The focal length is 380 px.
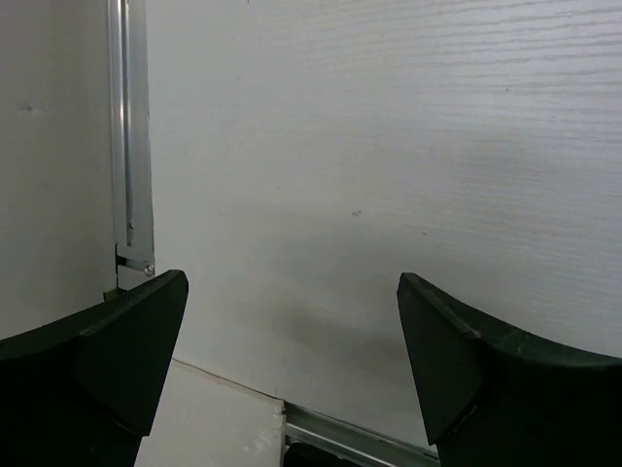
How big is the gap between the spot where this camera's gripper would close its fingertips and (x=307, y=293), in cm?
8.6

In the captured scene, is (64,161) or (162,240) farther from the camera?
(64,161)

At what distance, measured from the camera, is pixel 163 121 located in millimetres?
259

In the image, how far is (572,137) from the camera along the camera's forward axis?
162 mm

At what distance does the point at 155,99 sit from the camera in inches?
10.20

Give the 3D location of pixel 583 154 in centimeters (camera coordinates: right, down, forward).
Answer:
(12.0, -3.6, 16.2)

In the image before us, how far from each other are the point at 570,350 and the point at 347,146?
153 mm

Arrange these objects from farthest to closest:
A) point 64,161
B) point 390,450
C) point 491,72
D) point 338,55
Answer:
point 64,161, point 390,450, point 338,55, point 491,72

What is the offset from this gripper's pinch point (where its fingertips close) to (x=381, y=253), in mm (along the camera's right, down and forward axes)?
(48, -8, 59)

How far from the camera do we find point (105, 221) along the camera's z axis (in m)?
0.336

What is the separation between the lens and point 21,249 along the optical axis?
293 millimetres

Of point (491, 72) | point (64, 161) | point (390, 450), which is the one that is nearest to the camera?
point (491, 72)

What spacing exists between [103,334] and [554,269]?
0.184 metres

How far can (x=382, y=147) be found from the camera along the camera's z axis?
198 mm

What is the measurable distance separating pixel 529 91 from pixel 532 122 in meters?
0.013

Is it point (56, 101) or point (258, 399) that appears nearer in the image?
point (258, 399)

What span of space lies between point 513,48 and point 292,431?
0.837 feet

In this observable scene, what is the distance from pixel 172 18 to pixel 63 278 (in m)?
0.232

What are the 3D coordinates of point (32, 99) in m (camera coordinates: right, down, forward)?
(-0.200, -0.102, 0.279)

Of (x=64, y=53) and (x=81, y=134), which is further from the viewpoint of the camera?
(x=81, y=134)

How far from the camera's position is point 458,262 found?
7.56 inches

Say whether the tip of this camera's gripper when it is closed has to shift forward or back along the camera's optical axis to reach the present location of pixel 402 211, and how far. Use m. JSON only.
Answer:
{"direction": "forward", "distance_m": 0.050}

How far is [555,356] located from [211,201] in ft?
0.720

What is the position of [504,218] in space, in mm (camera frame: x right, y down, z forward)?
(95, -9, 179)

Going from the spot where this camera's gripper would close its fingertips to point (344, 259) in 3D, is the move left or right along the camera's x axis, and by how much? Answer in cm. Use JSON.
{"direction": "right", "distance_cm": 2.9}

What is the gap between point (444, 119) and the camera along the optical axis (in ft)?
0.599

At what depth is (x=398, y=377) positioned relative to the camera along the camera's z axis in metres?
0.218
